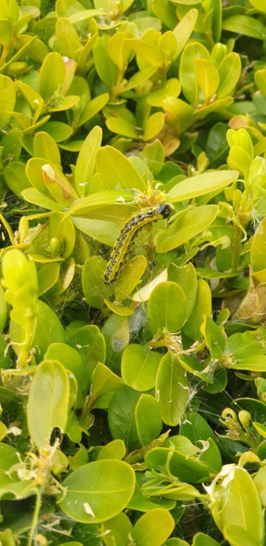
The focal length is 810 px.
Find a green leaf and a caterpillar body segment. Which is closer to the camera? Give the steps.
Green leaf: pixel (48, 402), depth: about 19.3 cm
Caterpillar body segment: pixel (130, 236), depth: about 23.4 cm
Compare the depths: 19.3 < 23.4
Closer to the camera: green leaf
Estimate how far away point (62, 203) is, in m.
0.25
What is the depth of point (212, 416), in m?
0.24
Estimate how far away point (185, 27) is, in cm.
29.3
